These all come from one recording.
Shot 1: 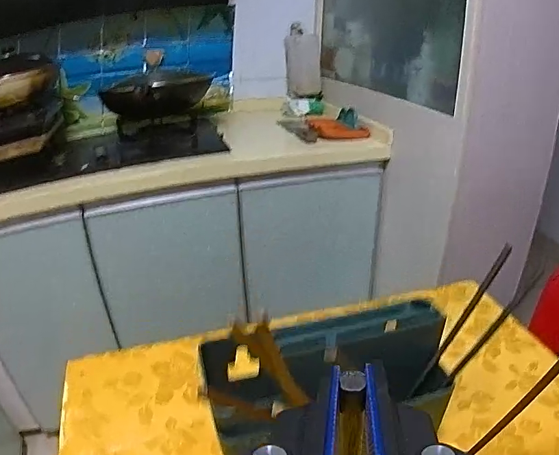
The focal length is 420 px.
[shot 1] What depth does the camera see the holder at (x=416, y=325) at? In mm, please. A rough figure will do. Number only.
338

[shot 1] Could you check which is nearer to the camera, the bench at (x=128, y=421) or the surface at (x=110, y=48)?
bench at (x=128, y=421)

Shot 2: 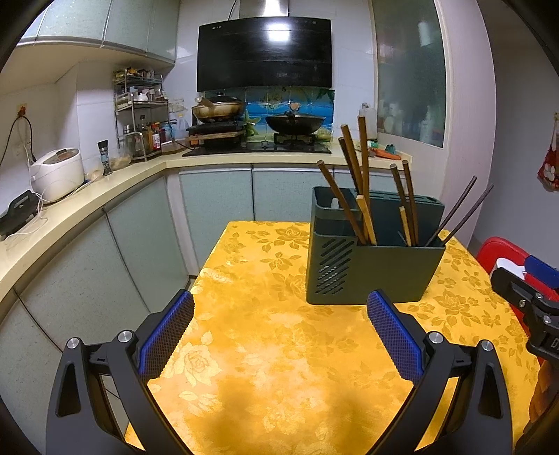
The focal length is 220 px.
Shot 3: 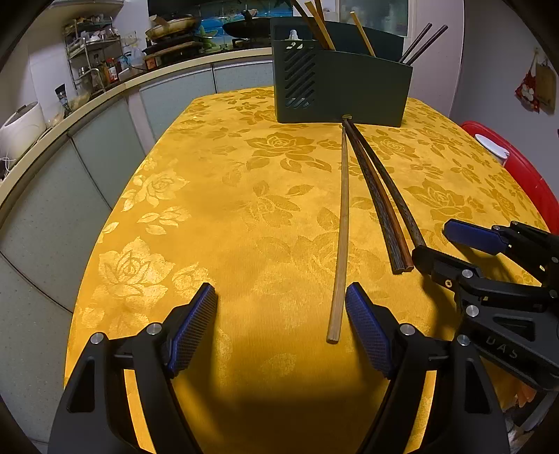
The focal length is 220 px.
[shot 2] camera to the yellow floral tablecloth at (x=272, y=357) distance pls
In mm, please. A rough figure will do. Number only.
241

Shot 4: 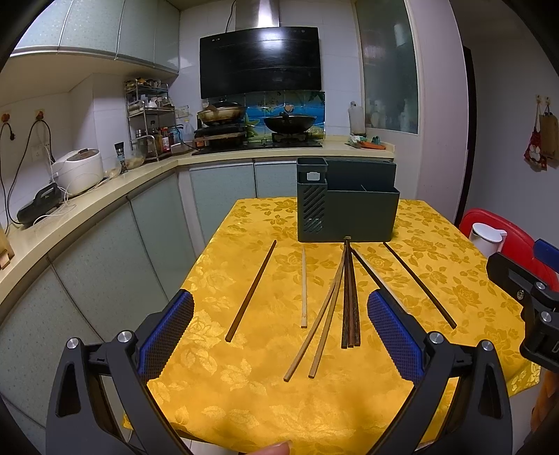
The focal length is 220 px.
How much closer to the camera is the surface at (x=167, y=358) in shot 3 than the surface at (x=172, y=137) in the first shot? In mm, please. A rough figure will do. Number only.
1082

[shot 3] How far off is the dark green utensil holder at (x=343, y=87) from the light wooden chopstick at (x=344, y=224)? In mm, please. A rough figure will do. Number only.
220

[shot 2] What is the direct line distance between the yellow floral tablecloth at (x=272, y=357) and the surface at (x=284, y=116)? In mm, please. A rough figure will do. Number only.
984

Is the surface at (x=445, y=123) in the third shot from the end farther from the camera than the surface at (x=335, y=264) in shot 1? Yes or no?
no

